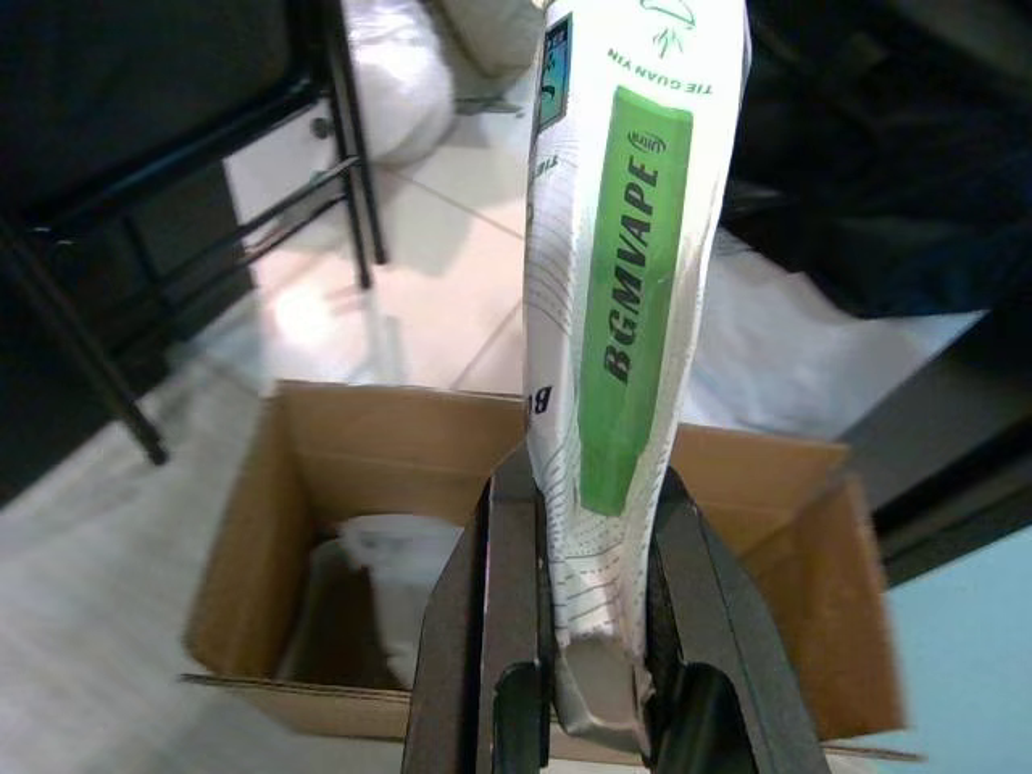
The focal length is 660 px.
How far is the cardboard box @ <823, 576> from the white packet @ <642, 76>?

Around 495 mm.

What is the longest measurement of the green label @ <650, 136>?

Around 45 mm, longest side.

farther from camera: the white packet @ <642, 76> or the cardboard box?

The cardboard box is farther.

